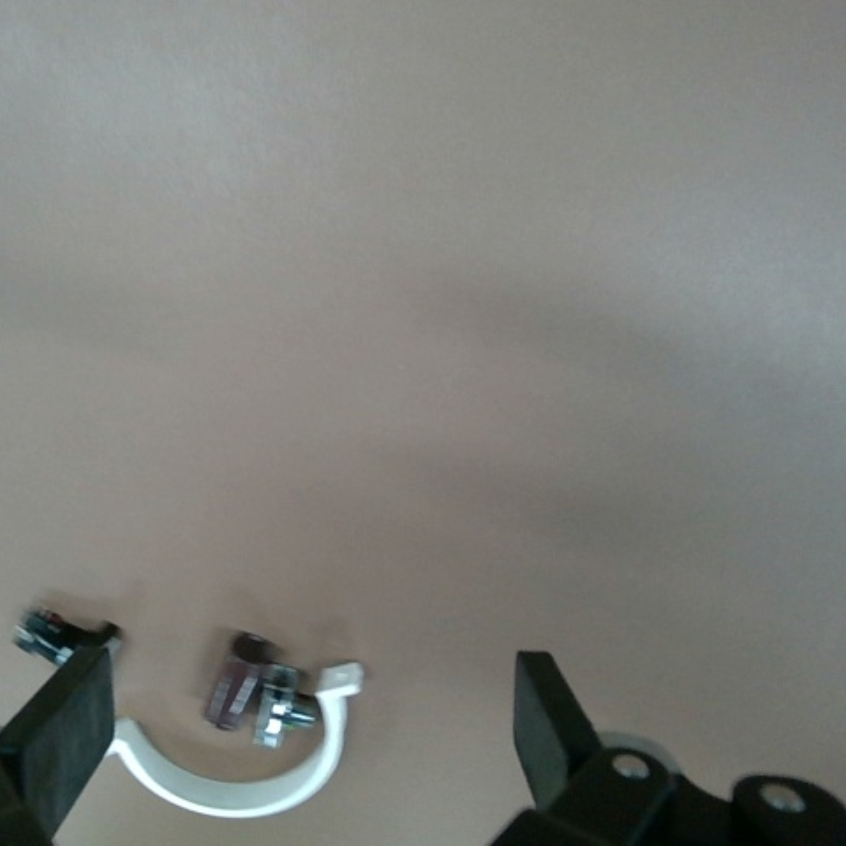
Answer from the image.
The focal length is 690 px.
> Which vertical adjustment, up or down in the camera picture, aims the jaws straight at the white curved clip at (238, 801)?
Down
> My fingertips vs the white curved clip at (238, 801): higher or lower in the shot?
Higher
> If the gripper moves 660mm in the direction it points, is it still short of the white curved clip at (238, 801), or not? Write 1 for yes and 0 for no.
0
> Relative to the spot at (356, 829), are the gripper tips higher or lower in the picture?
Higher
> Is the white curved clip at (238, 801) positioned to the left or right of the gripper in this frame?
Left
